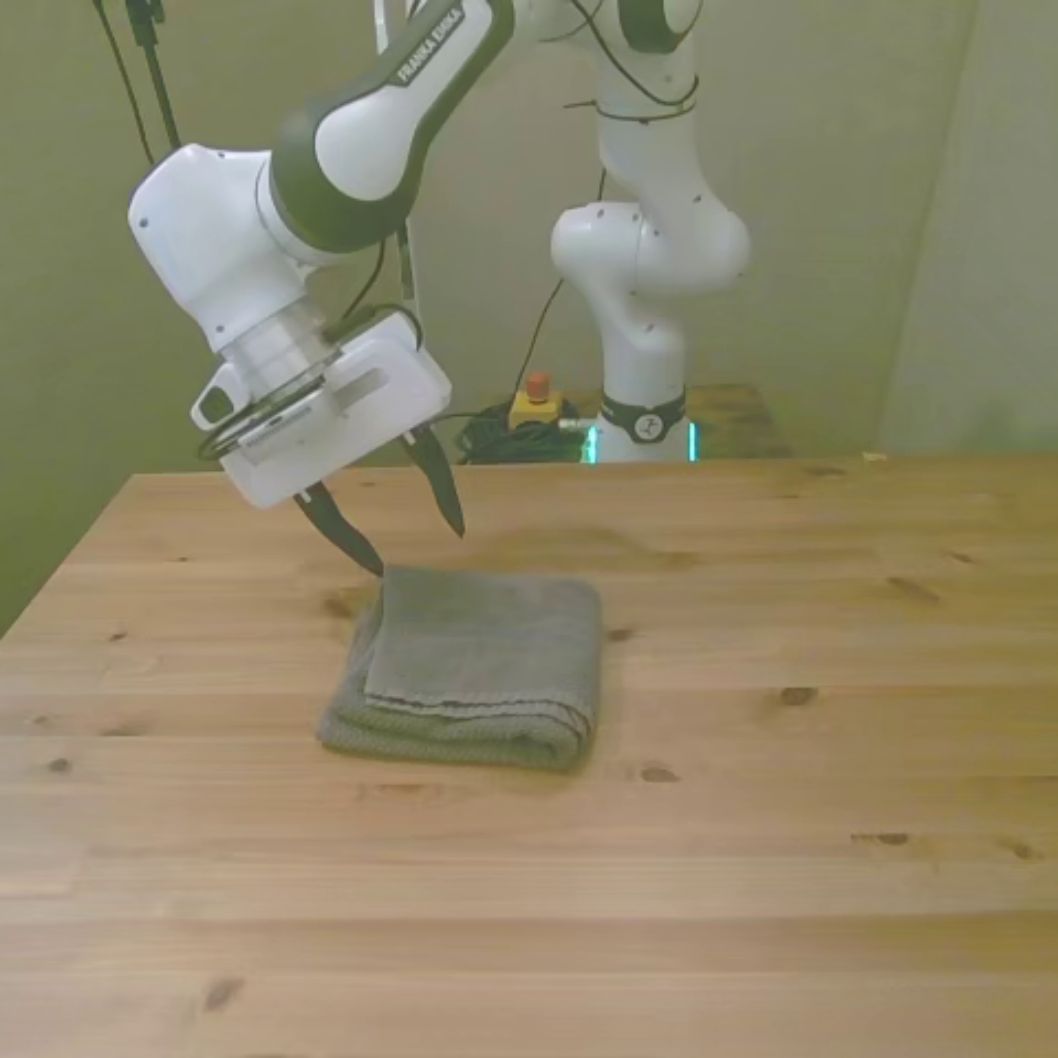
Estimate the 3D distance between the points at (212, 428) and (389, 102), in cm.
27.8
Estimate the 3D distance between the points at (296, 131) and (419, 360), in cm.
17.5
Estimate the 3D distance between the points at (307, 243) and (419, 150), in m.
0.102
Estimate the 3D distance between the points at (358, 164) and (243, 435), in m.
0.238
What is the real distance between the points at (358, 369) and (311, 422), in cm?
6.3
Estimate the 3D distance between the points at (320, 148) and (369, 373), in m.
0.163
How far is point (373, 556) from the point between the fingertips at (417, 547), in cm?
4.2
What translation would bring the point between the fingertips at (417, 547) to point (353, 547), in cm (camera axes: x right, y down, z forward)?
-5.4, 0.0, -0.4
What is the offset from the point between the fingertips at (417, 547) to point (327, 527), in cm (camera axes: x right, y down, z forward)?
-7.6, -1.7, -0.9
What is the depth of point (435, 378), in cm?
66.7
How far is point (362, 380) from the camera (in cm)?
66.6
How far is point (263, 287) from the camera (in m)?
0.635
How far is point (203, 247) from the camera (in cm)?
61.3
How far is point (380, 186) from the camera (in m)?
0.580
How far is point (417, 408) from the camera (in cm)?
66.7
